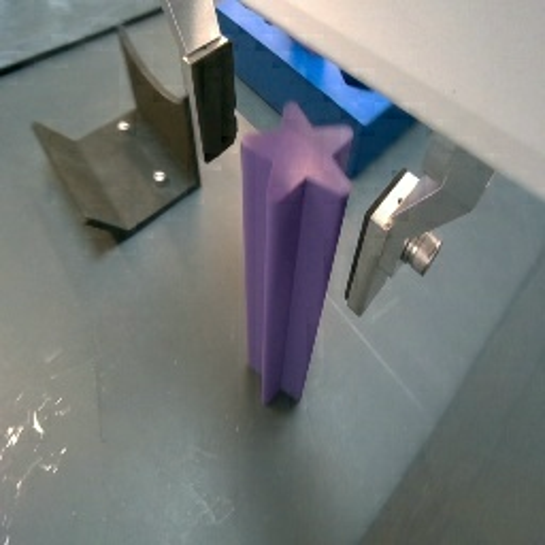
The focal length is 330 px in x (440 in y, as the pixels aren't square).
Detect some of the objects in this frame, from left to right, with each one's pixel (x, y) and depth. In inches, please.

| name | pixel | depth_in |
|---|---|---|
| black metal bracket | [141, 162] | 12.9 |
| blue plastic block | [271, 62] | 14.0 |
| purple star-shaped prism | [294, 182] | 4.6 |

